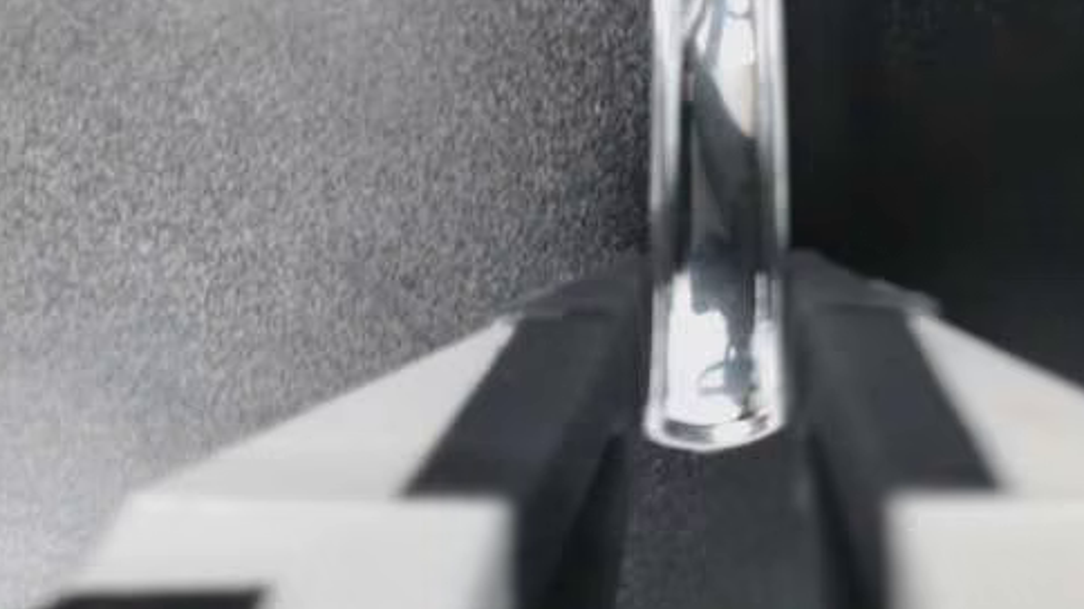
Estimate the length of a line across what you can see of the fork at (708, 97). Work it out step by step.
Actual span: about 1.4 cm
Edges: (652, 97), (785, 97)
Apparent span = 785 - 652 = 133 px
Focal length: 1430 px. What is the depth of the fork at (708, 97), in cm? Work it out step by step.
Depth = focal length * actual span / apparent span = 1430 * 1.4 / 133 = 15.1 cm
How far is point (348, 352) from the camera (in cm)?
17.5
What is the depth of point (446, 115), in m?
0.162
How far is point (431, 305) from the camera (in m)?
0.171
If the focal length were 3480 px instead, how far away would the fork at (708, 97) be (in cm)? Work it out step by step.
Depth = focal length * actual span / apparent span = 3480 * 1.4 / 133 = 36.6 cm
